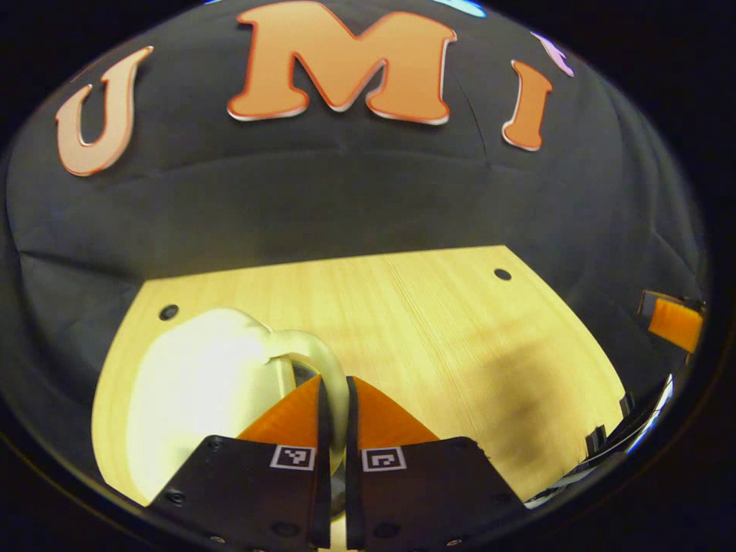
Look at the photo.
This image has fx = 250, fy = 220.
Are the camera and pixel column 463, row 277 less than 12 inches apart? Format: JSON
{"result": false}
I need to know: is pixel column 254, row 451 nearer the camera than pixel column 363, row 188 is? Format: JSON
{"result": true}
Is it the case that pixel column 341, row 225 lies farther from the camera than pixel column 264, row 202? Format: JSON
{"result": true}
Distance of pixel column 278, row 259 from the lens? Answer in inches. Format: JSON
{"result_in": 21.3}
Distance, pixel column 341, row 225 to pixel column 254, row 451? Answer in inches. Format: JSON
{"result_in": 19.2}
